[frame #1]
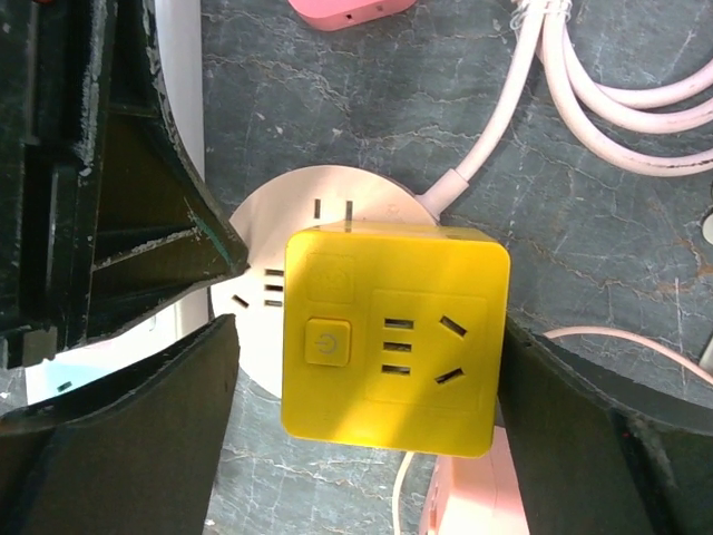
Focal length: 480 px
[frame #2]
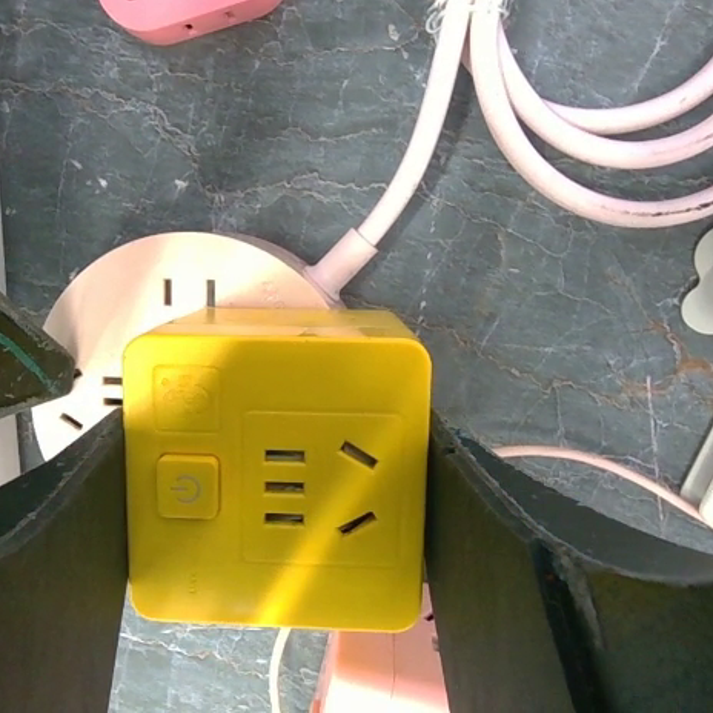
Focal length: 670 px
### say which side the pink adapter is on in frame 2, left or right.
left

